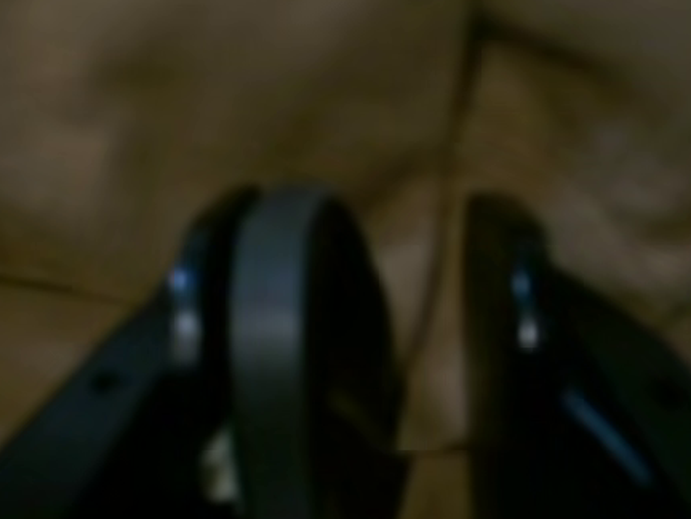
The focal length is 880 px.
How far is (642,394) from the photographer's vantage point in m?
0.077

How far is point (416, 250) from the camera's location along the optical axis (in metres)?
0.111

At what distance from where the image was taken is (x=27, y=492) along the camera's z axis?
68 millimetres

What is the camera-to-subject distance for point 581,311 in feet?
0.293

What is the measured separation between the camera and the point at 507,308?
0.306ft

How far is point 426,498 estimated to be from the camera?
108mm
